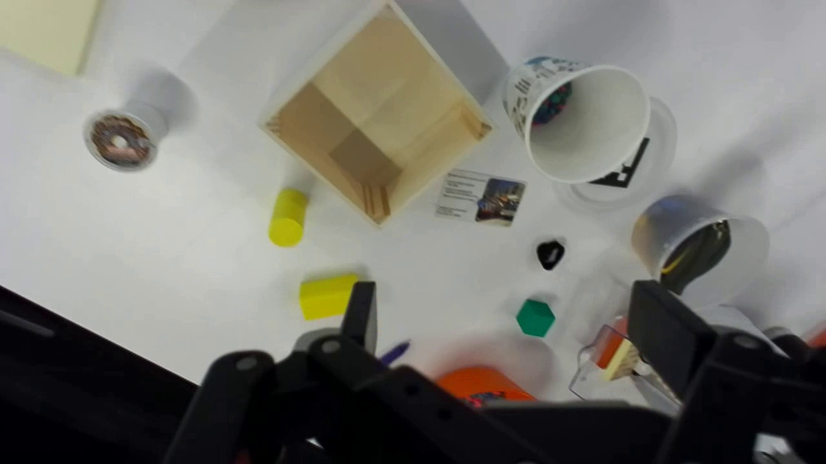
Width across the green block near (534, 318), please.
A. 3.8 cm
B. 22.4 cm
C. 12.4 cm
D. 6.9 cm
A
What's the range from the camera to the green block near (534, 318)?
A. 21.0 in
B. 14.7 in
A
